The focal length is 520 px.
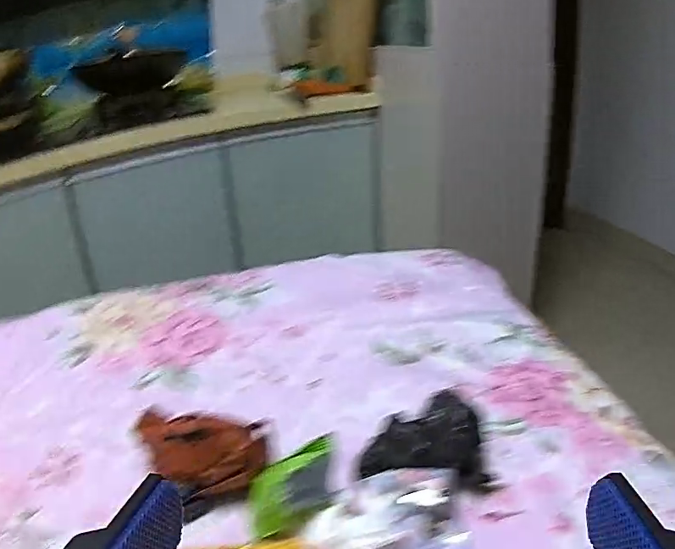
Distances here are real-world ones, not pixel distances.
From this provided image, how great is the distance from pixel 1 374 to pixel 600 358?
61.96 inches

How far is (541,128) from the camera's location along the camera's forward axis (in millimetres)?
1141

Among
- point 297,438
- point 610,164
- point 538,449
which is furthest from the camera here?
point 610,164

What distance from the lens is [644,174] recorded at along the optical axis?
201.6cm

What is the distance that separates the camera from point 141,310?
0.491m

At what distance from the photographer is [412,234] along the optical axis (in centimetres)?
124.9

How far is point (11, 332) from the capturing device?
0.458 metres

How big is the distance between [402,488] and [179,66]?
1.297 metres

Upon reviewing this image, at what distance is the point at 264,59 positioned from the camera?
5.333 feet

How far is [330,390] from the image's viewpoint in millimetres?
383

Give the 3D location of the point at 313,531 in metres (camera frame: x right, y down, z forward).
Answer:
(-0.014, 0.130, 0.244)

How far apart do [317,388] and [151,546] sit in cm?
29.9

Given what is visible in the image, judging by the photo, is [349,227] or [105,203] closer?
[105,203]

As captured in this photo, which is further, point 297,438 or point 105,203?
point 105,203

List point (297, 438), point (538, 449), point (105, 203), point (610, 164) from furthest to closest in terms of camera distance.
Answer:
point (610, 164)
point (105, 203)
point (297, 438)
point (538, 449)

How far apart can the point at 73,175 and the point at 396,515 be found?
105.0 cm

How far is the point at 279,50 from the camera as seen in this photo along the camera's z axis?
1.566 metres

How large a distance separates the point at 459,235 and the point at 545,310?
779 millimetres

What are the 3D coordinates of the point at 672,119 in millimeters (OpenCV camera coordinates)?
(1373, -701, 1802)

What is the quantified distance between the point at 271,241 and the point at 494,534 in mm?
1083

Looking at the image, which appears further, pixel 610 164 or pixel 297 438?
pixel 610 164

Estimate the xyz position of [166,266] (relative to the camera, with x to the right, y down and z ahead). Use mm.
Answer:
(-405, -26, 1194)

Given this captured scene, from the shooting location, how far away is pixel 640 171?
6.687ft
